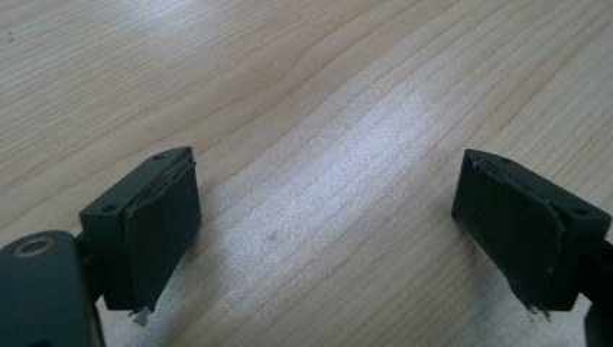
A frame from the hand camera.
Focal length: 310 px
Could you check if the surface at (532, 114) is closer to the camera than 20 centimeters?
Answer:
Yep.
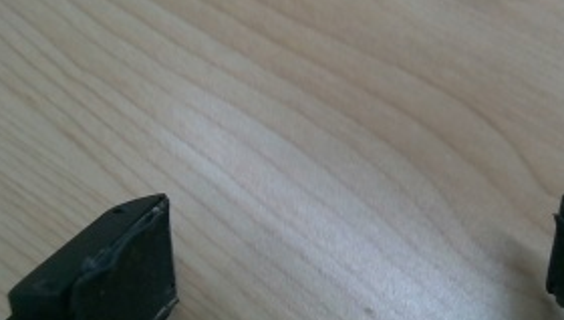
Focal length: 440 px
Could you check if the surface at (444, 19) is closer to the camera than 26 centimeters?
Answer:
Yep.
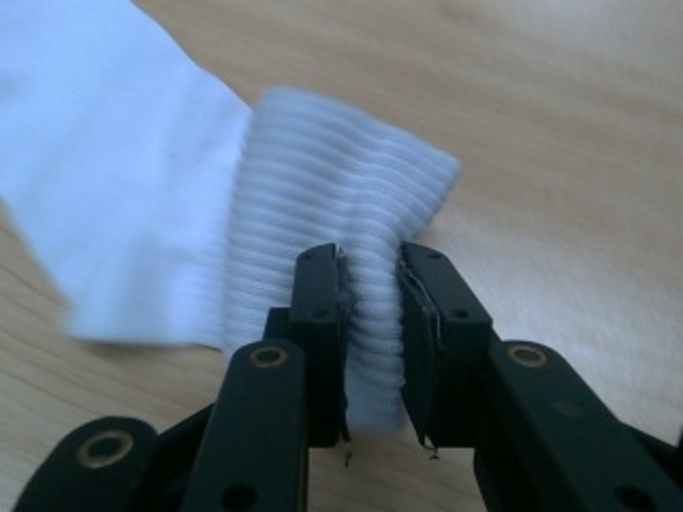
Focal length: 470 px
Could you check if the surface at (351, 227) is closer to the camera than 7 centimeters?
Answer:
Nope.
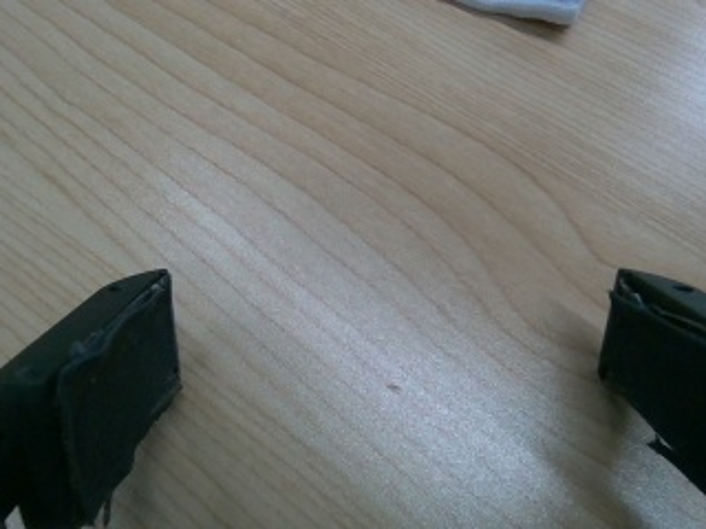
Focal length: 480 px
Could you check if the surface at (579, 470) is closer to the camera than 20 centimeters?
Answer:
Yep.
